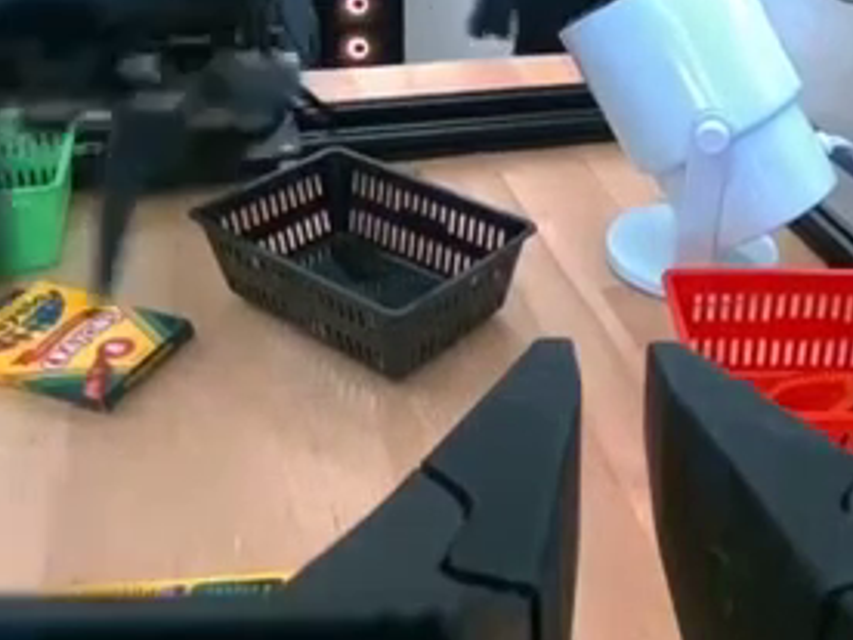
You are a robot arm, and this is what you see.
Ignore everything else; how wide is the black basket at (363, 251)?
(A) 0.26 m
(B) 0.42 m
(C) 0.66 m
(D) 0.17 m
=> D
